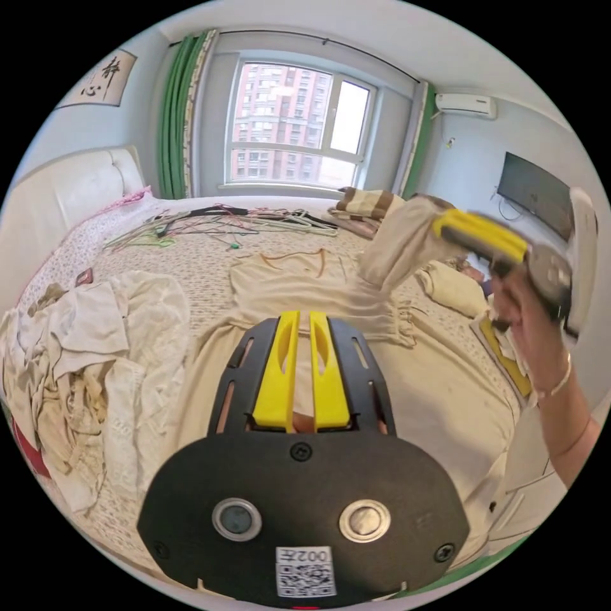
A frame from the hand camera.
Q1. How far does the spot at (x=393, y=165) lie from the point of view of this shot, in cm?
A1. 193.0 centimeters

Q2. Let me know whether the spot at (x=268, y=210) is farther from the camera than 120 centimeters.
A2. no

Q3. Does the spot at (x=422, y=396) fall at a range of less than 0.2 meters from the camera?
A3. no

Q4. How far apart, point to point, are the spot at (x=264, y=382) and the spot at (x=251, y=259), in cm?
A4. 54.0 centimeters

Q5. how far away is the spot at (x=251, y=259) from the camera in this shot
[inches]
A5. 21.6 inches

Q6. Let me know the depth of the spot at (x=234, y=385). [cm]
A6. 7.1 centimeters

